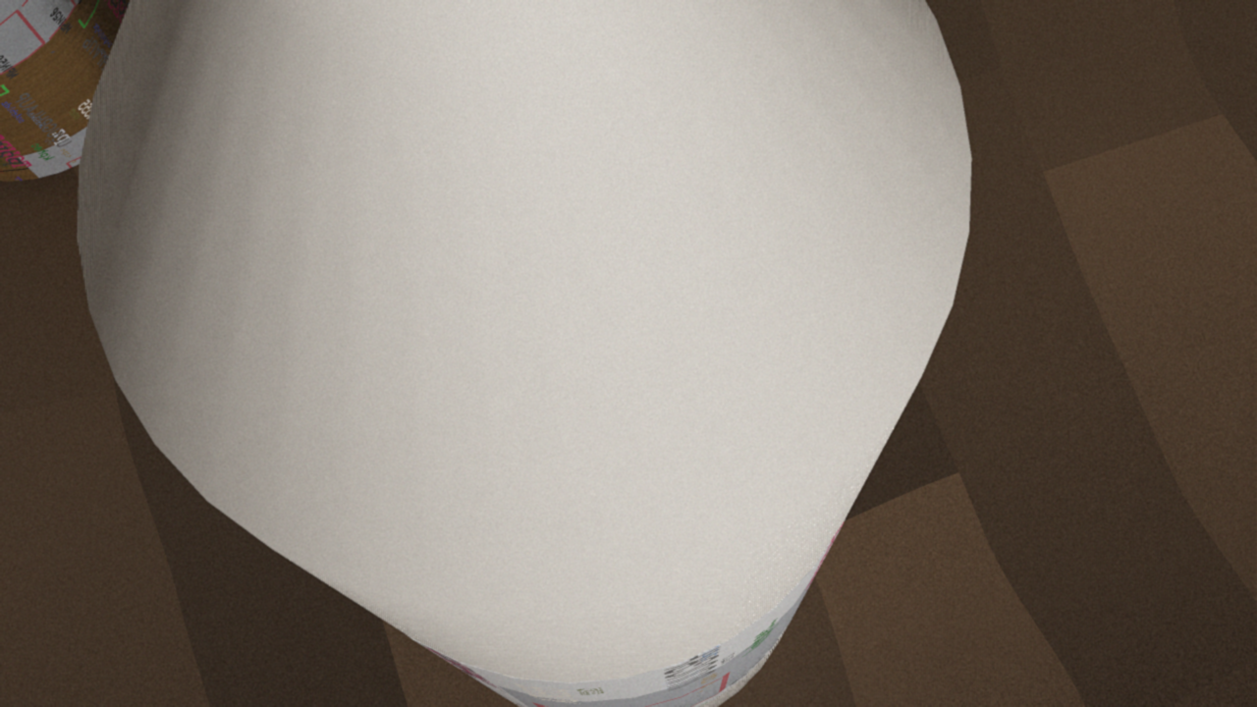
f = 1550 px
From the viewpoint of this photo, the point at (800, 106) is twelve centimetres away.
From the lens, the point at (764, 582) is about eighteen centimetres away.
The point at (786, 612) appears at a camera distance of twenty-five centimetres.
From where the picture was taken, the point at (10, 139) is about thirty-eight centimetres away.
